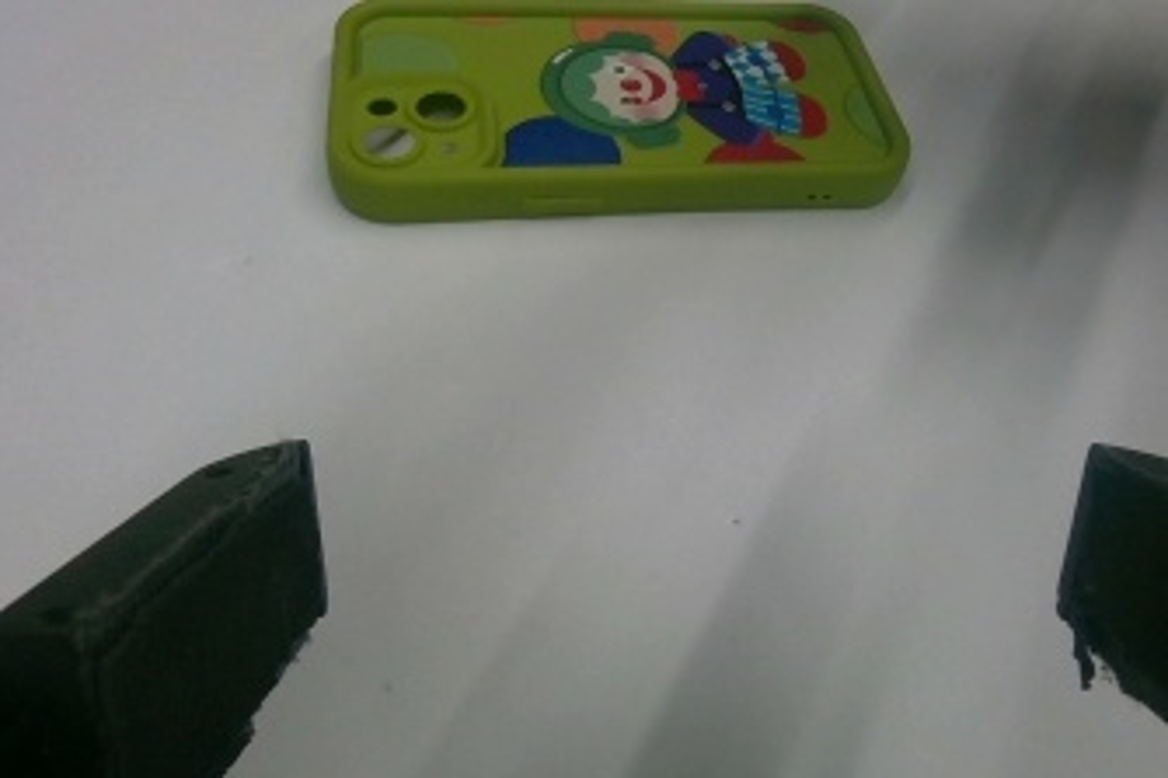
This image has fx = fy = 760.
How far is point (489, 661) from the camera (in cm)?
13.5
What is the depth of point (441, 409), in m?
0.16
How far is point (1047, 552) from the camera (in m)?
0.16
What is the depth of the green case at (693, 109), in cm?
20.0
